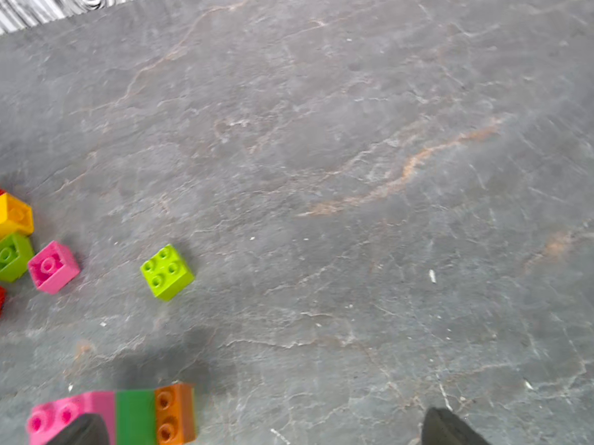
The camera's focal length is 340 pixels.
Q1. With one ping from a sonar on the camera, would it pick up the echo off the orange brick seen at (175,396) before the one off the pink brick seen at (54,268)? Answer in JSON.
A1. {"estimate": "yes"}

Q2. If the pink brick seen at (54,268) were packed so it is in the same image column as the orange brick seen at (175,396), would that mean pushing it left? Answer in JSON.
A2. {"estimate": "no"}

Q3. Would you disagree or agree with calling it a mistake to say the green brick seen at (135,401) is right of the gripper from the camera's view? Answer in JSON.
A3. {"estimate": "agree"}

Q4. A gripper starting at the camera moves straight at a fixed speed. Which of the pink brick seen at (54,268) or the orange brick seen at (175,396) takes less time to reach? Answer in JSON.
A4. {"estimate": "the orange brick"}

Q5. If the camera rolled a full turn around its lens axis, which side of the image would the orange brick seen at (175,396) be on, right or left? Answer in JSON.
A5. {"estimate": "left"}

